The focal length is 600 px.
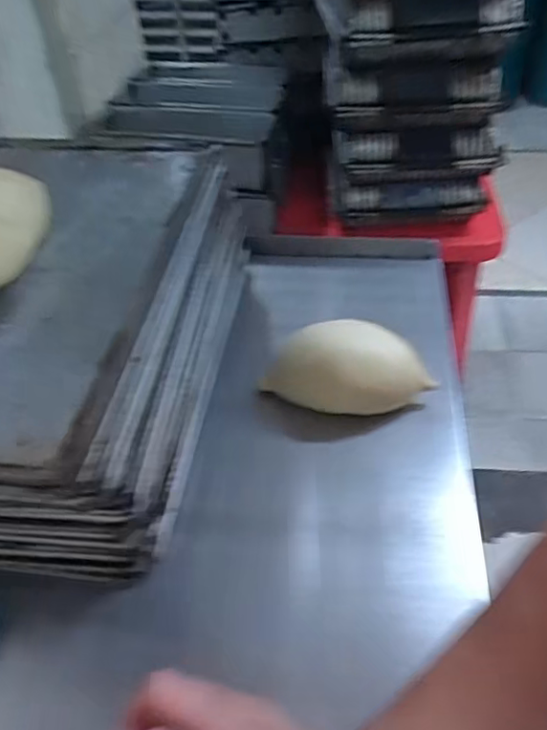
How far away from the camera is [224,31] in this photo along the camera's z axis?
1.429 metres

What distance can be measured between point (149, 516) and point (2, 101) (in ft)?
2.531

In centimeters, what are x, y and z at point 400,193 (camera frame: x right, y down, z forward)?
(23.3, -31.4, 110.8)

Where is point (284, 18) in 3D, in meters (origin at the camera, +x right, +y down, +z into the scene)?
(0.027, -0.765, 1.373)

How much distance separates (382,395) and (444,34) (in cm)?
62.7

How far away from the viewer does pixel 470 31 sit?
0.911 m

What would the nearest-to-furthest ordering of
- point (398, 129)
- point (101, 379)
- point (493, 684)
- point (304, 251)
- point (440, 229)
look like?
1. point (493, 684)
2. point (101, 379)
3. point (304, 251)
4. point (398, 129)
5. point (440, 229)

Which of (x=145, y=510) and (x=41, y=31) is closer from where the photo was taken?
(x=145, y=510)

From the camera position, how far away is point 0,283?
517 mm

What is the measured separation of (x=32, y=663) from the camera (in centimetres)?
46.3

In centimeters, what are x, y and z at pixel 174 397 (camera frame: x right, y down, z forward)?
(-8.4, 2.8, 51.6)

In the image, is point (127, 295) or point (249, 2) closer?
point (127, 295)

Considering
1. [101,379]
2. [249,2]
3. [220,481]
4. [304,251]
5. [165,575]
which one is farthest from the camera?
[249,2]

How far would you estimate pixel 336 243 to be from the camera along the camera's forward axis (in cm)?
81.2

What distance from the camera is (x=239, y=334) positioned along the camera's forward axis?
69.7 cm

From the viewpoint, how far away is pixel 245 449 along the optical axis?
577 mm

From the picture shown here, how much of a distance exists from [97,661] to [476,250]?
3.155 feet

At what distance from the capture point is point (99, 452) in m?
0.389

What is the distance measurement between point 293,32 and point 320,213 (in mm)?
467

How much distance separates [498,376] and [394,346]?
1.391 m

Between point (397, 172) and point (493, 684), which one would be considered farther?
point (397, 172)

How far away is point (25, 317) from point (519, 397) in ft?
5.275

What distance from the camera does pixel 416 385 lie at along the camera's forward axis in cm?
59.9
